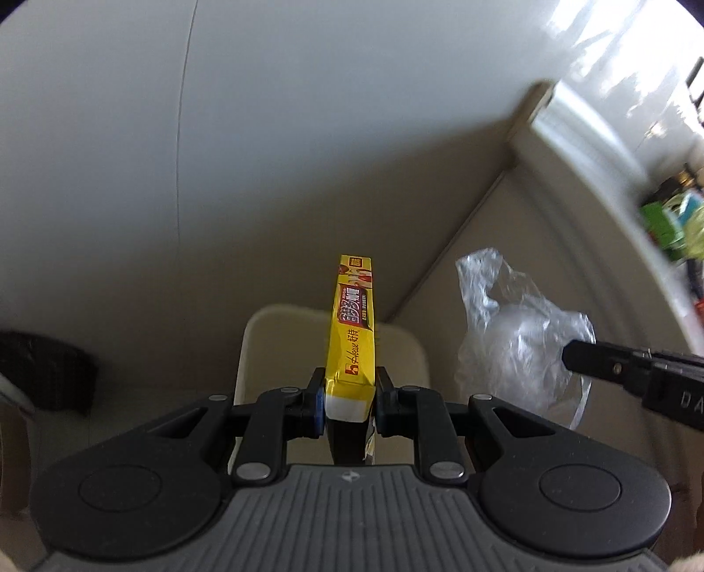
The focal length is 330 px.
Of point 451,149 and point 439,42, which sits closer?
point 439,42

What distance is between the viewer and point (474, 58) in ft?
0.709

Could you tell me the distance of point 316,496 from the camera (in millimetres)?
53

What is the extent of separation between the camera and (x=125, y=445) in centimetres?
5.7

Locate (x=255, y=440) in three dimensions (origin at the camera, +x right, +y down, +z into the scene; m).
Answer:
(-0.024, 0.034, 0.069)

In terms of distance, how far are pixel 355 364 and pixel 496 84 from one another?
0.292 m

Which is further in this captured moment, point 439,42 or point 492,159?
point 492,159

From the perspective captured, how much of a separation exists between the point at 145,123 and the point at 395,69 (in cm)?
21.1

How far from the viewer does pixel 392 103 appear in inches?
9.80

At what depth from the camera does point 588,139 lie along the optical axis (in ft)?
0.873

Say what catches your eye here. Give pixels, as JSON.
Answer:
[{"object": "cream bin", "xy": [264, 339]}, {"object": "pale wall", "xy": [308, 132]}]

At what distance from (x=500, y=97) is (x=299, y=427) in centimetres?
32.3

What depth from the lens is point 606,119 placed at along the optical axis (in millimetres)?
257

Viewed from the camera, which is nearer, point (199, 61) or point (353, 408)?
point (353, 408)

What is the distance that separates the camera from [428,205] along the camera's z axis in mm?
360

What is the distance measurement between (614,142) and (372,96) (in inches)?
12.21

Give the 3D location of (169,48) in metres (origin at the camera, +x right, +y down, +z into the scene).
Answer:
(-0.134, -0.178, 0.151)

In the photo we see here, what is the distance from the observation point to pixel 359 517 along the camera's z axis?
0.048 m
